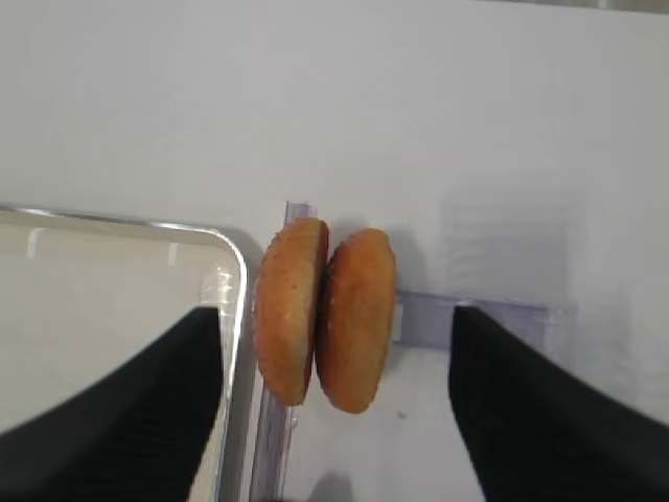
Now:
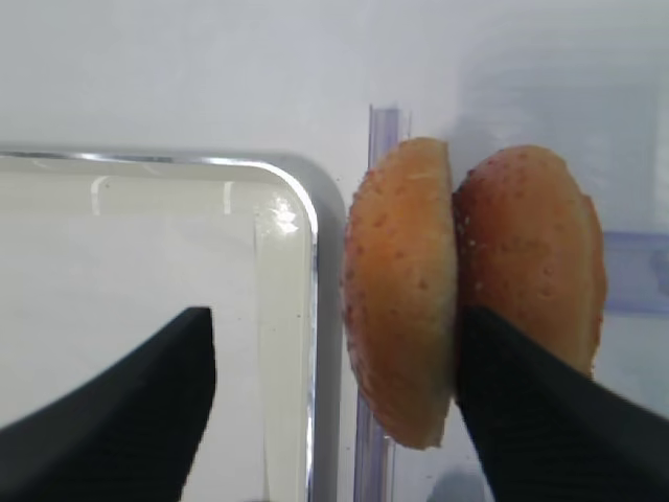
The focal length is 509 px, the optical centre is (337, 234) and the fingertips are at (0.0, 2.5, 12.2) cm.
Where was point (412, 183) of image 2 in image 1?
[298, 237]
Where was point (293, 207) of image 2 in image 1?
[231, 266]
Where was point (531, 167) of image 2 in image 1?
[365, 238]
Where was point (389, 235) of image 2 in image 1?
[281, 263]
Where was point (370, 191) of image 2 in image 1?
[275, 241]
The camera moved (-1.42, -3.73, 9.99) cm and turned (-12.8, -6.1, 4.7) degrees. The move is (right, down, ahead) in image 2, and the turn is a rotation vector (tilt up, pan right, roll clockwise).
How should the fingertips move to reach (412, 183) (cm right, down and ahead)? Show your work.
Same point in image 1: (298, 237)
Lens distortion: small
Corrected for the turn = (298, 237) rotated by (12.8, 6.1, -4.7) degrees = (348, 123)
Parallax in x = 348 - 412 = -64 px
Pixels from centre = 348 - 337 = 11 px
Depth = (focal length · move right - pixels from centre · move ahead) / parallax = (509 · (-1.42) - 11 · 9.99) / (-64) = (-722.78 - 109.89) / (-64) = -832.67 / (-64) = 13.0 cm
Right of the camera = (x - centre x) · depth / focal length = (412 - 337) · 13.0 / 509 = 1.9 cm
Down from the camera = (y - centre y) · depth / focal length = (183 - 234) · 13.0 / 509 = -1.3 cm
From the fingertips = (right, down, depth) - fingertips = (1.9, -1.3, 13.0) - (0.0, 2.5, 12.2) = (1.9, -3.8, 0.8) cm
Between the fingers? no
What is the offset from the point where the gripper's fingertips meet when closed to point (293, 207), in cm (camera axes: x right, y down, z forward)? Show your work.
Same point in image 1: (231, 266)
Lens distortion: small
Corrected for the turn = (231, 266) rotated by (12.8, 6.1, -4.7) degrees = (284, 158)
Parallax in y = 158 - 207 = -49 px
Pixels from centre = 158 - 234 = -76 px
Depth = (focal length · move down - pixels from centre · move ahead) / parallax = (509 · (-3.73) - (-76) · 9.99) / (-49) = (-1898.57 - (-759.24)) / (-49) = -1139.33 / (-49) = 23.3 cm
Right of the camera = (x - centre x) · depth / focal length = (293 - 337) · 23.3 / 509 = -2.0 cm
Down from the camera = (y - centre y) · depth / focal length = (207 - 234) · 23.3 / 509 = -1.2 cm
From the fingertips = (right, down, depth) - fingertips = (-2.0, -1.2, 23.3) - (0.0, 2.5, 12.2) = (-2.0, -3.7, 11.1) cm
Between the fingers? no
